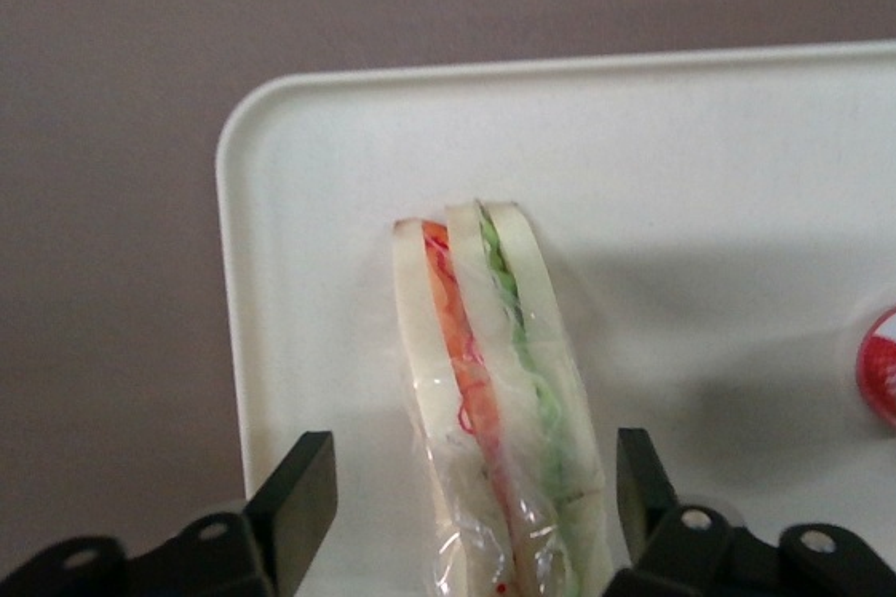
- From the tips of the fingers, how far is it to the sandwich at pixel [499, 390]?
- About 1.5 cm
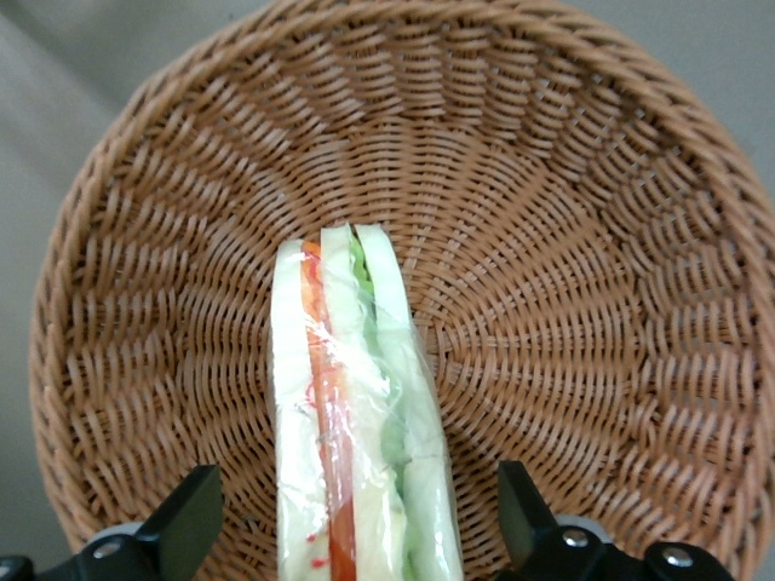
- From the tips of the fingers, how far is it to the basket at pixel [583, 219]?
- About 14.3 cm
